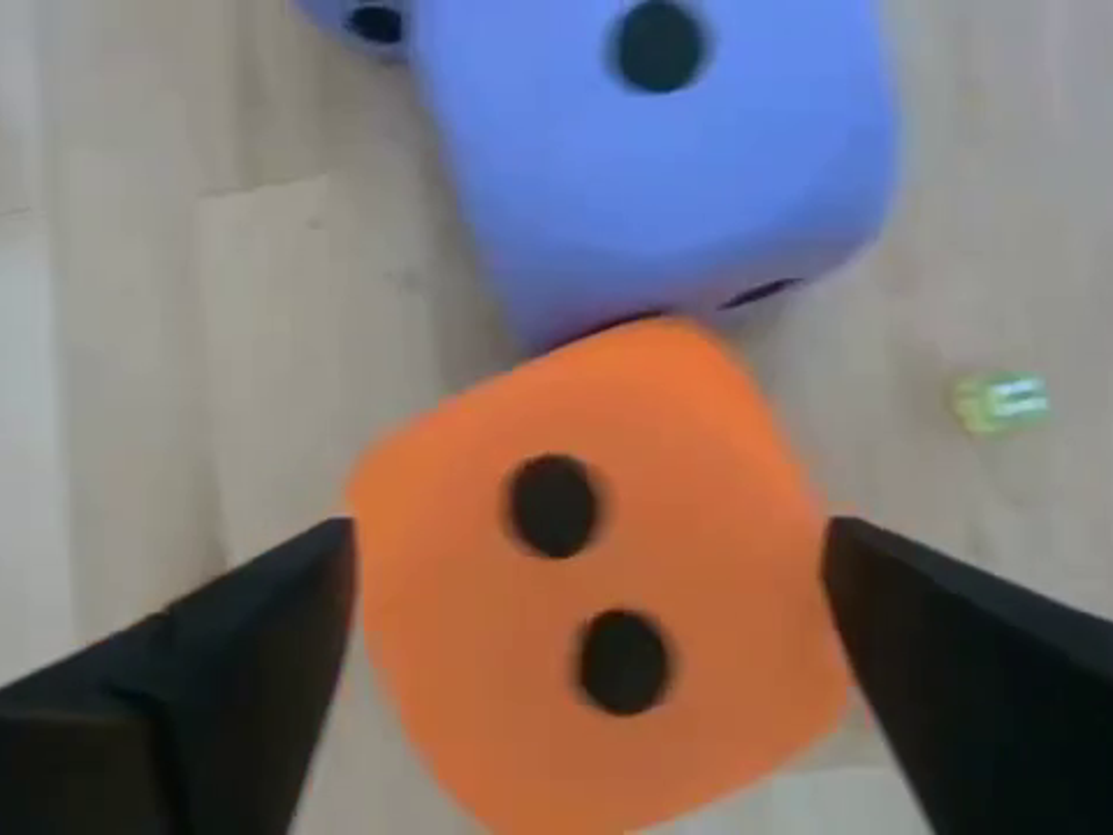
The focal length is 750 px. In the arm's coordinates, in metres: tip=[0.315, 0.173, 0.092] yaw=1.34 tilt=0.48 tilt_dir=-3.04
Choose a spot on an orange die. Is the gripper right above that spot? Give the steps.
Orange die: at (597, 578)
Going straight down, the gripper lands at: (599, 540)
Offset right in the picture ≈ -0.001 m
Offset up in the picture ≈ -0.006 m
Picture right, in the arm's axes = (cos(yaw), sin(yaw)) = (cos(1.34), sin(1.34)) = (0.229, 0.973)
Picture up, in the arm's axes = (-sin(yaw), cos(yaw)) = (-0.973, 0.229)
Move = offset right * picture right + offset up * picture up = -0.001 * (0.229, 0.973) + (-0.006) * (-0.973, 0.229) = (0.006, -0.002) m
New position = tip + move = (0.315, 0.173) + (0.006, -0.002) = (0.321, 0.171) m
Length of the move = sqrt(0.006^2 + (-0.002)^2) = 0.006 m
Lined up (within 0.02 m)? 0.006 < 0.02, so yes
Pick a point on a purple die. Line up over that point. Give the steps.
Purple die: at (664, 140)
Going straight down, the gripper lands at: (599, 540)
Offset right in the picture ≈ 0.011 m
Offset up in the picture ≈ 0.068 m
Picture right, in the arm's axes = (cos(yaw), sin(yaw)) = (cos(1.34), sin(1.34)) = (0.229, 0.973)
Picture up, in the arm's axes = (-sin(yaw), cos(yaw)) = (-0.973, 0.229)
Move = offset right * picture right + offset up * picture up = 0.011 * (0.229, 0.973) + 0.068 * (-0.973, 0.229) = (-0.064, 0.026) m
New position = tip + move = (0.315, 0.173) + (-0.064, 0.026) = (0.251, 0.199) m
Length of the move = sqrt((-0.064)^2 + 0.026^2) = 0.069 m
Lined up before the move (within 0.02 m)? 0.069 >= 0.02, so no
